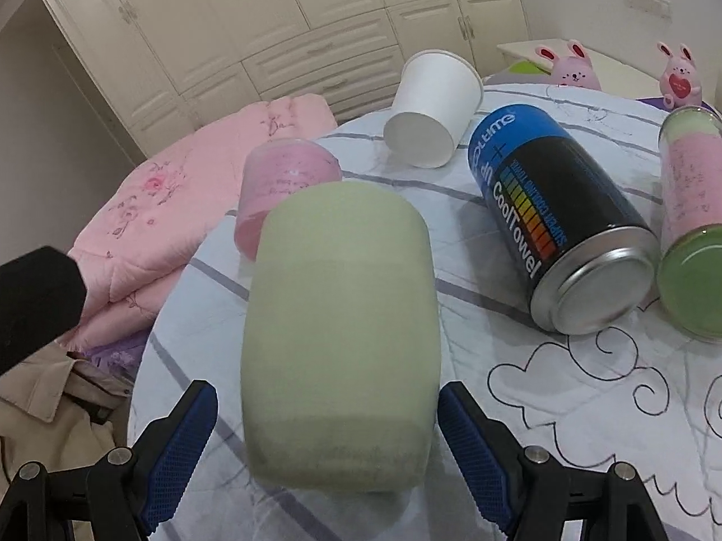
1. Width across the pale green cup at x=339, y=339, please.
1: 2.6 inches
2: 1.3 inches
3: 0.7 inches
1
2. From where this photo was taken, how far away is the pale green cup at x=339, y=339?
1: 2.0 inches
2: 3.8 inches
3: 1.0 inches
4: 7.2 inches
2
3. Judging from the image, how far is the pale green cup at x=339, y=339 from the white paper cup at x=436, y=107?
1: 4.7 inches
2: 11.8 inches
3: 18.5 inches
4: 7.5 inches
4
